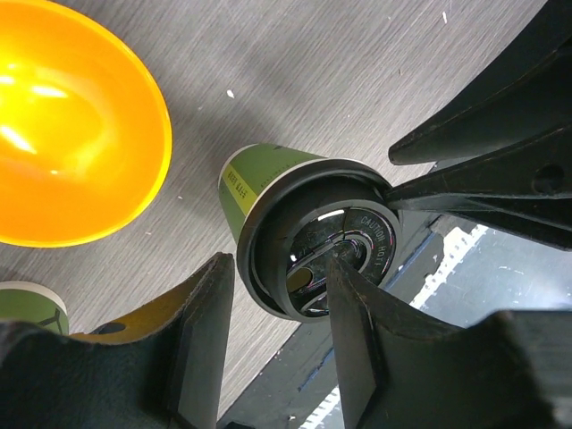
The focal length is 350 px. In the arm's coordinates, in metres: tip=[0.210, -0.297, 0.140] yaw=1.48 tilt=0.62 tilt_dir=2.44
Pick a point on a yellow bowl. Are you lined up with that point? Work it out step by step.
Yellow bowl: at (86, 125)
Going straight down, the gripper lands at: (277, 257)
Offset right in the image ≈ -0.075 m
Offset up in the image ≈ 0.046 m
Image right, in the arm's axes = (cos(yaw), sin(yaw)) = (cos(1.48), sin(1.48)) = (0.091, 0.996)
Image up, in the arm's axes = (-sin(yaw), cos(yaw)) = (-0.996, 0.091)
Move = offset right · image right + offset up · image up = -0.075 · (0.091, 0.996) + 0.046 · (-0.996, 0.091) = (-0.053, -0.071) m
Target = tip + move = (0.210, -0.297) + (-0.053, -0.071) = (0.157, -0.368) m
Length of the move = √((-0.053)² + (-0.071)²) = 0.089 m
Lined up (within 0.02 m)? 0.089 ≥ 0.02, so no
